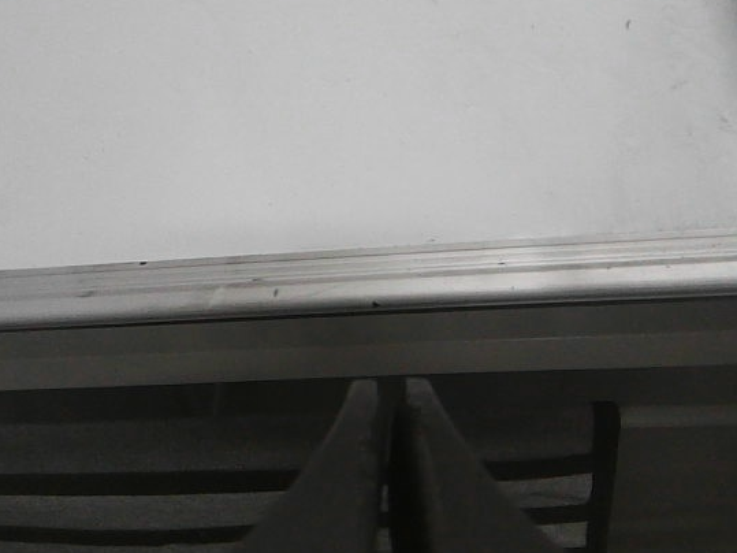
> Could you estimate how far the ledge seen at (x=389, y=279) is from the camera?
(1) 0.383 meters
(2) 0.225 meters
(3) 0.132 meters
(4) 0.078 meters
(2) 0.225 meters
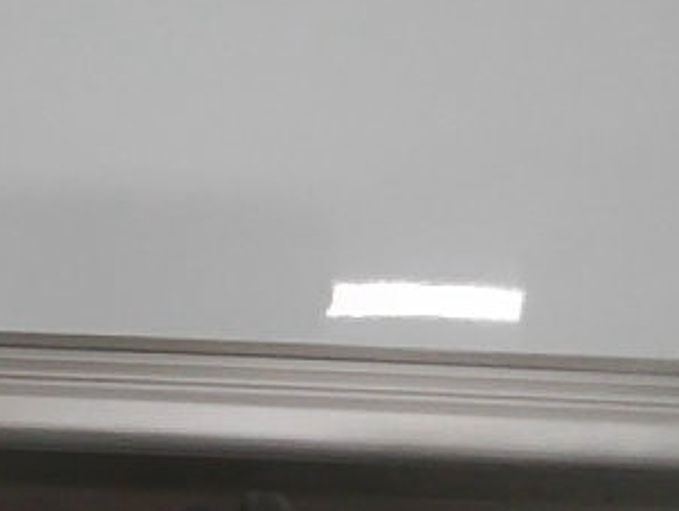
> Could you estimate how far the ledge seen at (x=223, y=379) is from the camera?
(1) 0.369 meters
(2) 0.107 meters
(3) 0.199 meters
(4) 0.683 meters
(3) 0.199 meters
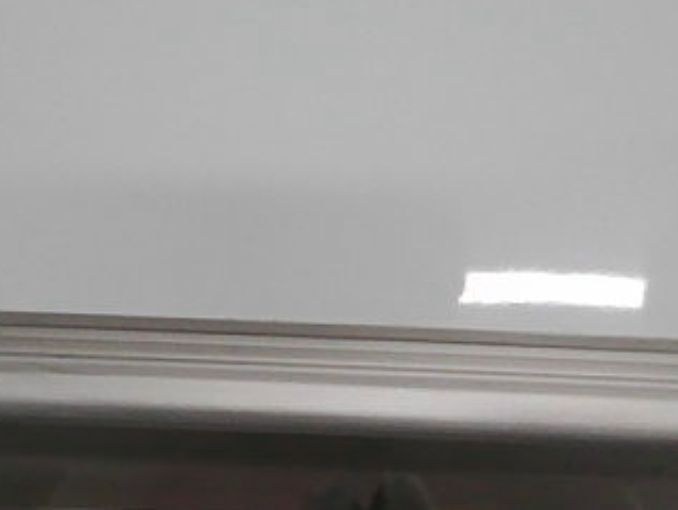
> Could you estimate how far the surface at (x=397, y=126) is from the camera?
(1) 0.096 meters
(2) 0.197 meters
(2) 0.197 meters
